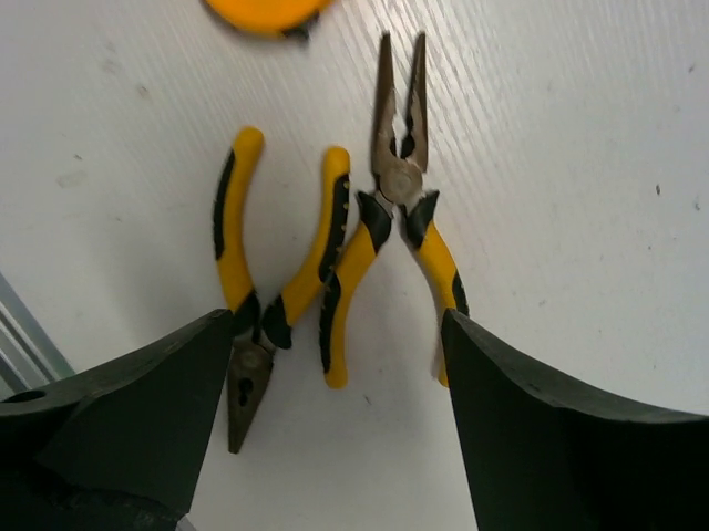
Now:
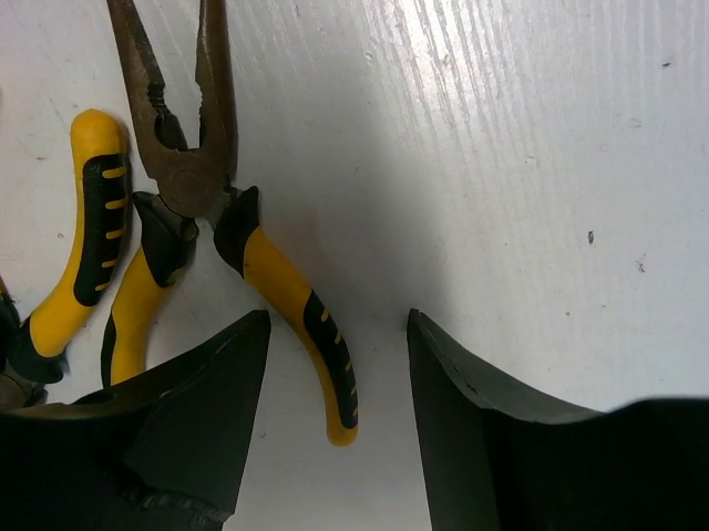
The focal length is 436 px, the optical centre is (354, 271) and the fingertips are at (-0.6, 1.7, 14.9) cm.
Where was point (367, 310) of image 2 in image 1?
[509, 265]
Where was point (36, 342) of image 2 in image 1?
[287, 314]
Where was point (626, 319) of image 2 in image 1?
[691, 246]
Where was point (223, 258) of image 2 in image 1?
[404, 240]
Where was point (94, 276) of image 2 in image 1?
[330, 258]
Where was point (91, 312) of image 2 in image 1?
[322, 286]
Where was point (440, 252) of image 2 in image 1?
[554, 216]
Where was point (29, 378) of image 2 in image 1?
[277, 345]
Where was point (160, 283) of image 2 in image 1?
[376, 252]
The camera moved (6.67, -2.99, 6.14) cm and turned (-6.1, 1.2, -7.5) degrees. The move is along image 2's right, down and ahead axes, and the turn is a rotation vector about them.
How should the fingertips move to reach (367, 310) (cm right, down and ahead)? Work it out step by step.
Match in image 1: (509, 265)
Lens distortion: small
Without the rotation = (509, 265) rotated by (6.1, -1.2, 7.5) degrees = (502, 238)
Disparity in x = 502 - 367 = 135 px
Pixels from centre = 502 - 354 = 148 px
Depth = (focal length * move right - pixels from centre * move ahead) / disparity = (436 * 6.67 - 148 * 6.14) / 135 = (2908.12 - 908.72) / 135 = 1999.4 / 135 = 14.8 cm
Right of the camera = (x - centre x) * depth / focal length = (367 - 354) * 14.8 / 436 = 0.4 cm
Down from the camera = (y - centre y) * depth / focal length = (310 - 271) * 14.8 / 436 = 1.3 cm
Offset = (right, down, depth) - fingertips = (0.4, 1.3, 14.8) - (-0.6, 1.7, 14.9) = (1.0, -0.4, -0.1) cm
Would the fingertips close on that exact spot? yes
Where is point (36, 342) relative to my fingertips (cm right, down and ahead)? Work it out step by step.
Match in image 1: (287, 314)
Lens distortion: small
Without the rotation = (287, 314) rotated by (6.1, -1.2, 7.5) degrees = (276, 258)
Disparity in x = 276 - 36 = 240 px
Pixels from centre = 276 - 354 = -78 px
Depth = (focal length * move right - pixels from centre * move ahead) / disparity = (436 * 6.67 - (-78) * 6.14) / 240 = (2908.12 - (-478.92)) / 240 = 3387.04 / 240 = 14.1 cm
Right of the camera ≈ -10.5 cm
Down from the camera ≈ 2.3 cm
Offset = (right, down, depth) - fingertips = (-10.5, 2.3, 14.1) - (-0.6, 1.7, 14.9) = (-9.9, 0.6, -0.8) cm
Would the fingertips close on that exact spot? no
